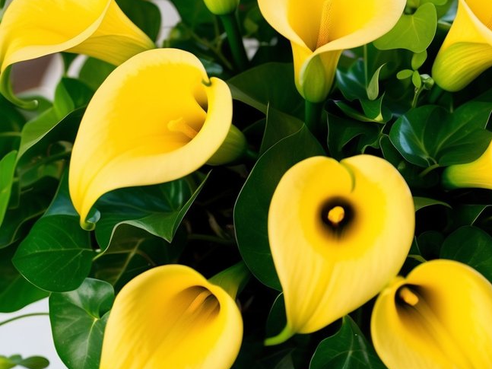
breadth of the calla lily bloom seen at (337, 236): 7.3cm
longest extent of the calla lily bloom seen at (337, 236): 10.3cm
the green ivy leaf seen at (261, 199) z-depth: 75.4cm
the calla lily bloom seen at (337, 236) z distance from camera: 72.8cm
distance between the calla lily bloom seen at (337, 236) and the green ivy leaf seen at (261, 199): 5.0cm
